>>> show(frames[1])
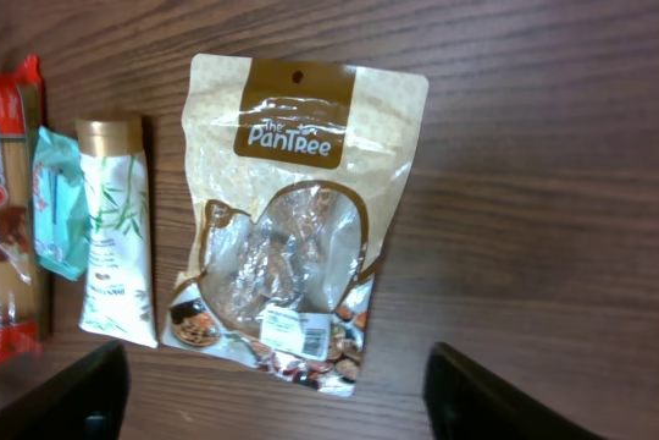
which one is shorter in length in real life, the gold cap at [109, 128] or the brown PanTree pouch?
gold cap
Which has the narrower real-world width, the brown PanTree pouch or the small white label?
small white label
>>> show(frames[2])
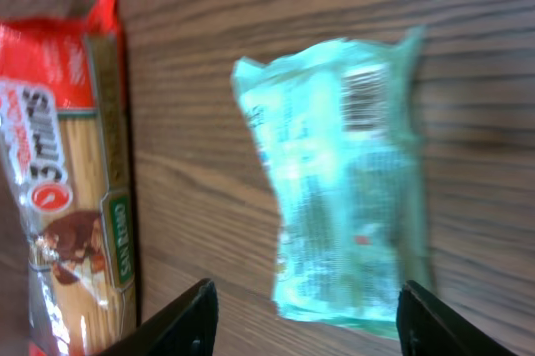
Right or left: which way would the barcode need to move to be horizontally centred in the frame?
left
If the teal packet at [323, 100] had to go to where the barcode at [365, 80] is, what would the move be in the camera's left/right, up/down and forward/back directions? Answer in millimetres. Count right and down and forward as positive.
16, -7, -4
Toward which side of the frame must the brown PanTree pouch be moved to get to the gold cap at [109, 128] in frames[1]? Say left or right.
left
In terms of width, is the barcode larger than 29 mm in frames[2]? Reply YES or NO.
NO.
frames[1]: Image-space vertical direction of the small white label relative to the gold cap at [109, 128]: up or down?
down
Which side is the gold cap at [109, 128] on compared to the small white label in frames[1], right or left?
left
